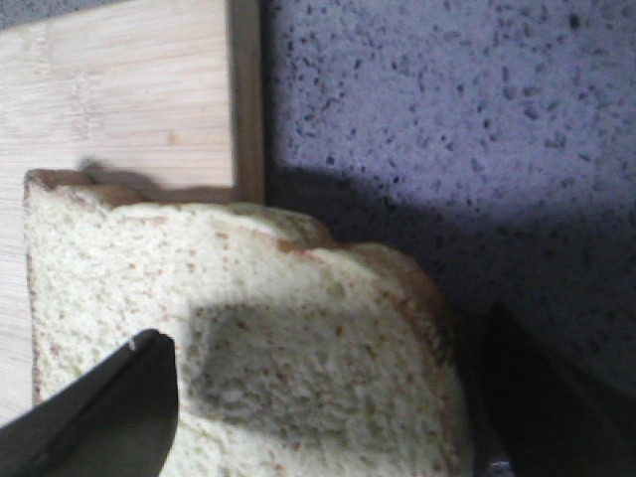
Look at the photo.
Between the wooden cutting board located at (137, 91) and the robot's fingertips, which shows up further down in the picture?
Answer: The robot's fingertips
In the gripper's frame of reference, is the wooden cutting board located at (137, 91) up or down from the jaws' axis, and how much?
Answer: Up 56mm
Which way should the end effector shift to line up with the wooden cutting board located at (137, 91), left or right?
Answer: Left
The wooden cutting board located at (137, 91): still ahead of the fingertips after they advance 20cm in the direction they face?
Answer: No
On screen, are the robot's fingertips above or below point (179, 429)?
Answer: Above
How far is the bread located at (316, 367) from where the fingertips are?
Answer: About 3mm
